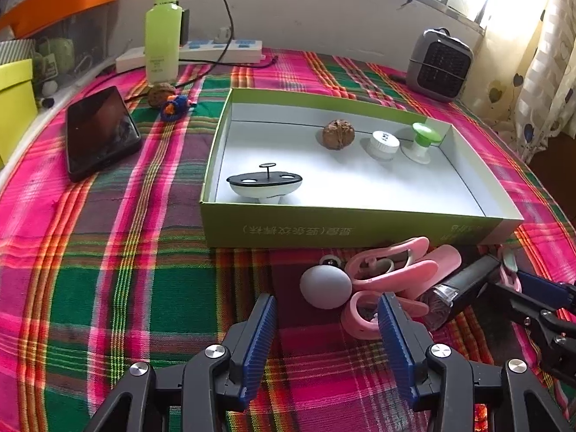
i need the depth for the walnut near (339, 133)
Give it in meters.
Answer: Looks like 0.214 m.
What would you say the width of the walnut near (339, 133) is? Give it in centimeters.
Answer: roughly 2.9 cm
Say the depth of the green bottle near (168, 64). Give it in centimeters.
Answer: Estimated at 24.1 cm.
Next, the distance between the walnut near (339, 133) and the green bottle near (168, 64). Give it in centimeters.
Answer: I get 24.4 cm.
